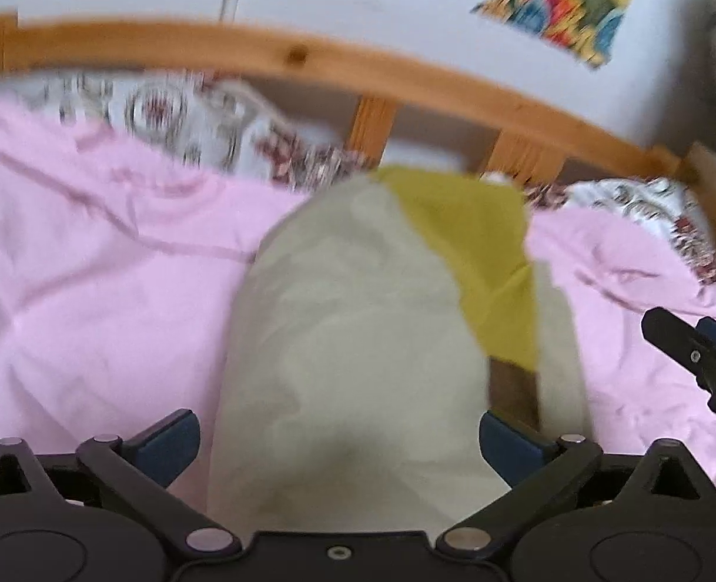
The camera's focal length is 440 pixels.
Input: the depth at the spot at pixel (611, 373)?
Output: approximately 39.3 cm
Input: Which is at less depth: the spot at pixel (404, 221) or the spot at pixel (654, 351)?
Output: the spot at pixel (404, 221)
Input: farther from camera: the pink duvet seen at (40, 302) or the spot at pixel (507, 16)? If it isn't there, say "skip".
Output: the spot at pixel (507, 16)
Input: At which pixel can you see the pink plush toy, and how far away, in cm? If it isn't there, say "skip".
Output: skip
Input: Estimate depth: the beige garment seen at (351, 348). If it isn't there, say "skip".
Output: approximately 23.8 cm
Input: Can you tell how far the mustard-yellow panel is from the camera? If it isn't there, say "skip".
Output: approximately 31.0 cm
